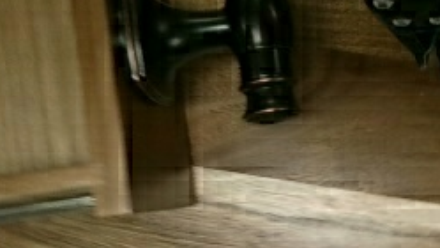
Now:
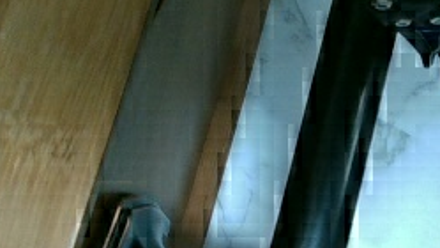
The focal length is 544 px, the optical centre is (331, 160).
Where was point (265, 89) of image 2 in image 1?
out of view
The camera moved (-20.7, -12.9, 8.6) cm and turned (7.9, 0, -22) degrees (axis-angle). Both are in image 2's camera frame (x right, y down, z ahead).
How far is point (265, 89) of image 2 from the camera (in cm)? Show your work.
Match in image 1: out of view, so can't triangulate
Depth by eye ≈ 23.3 cm
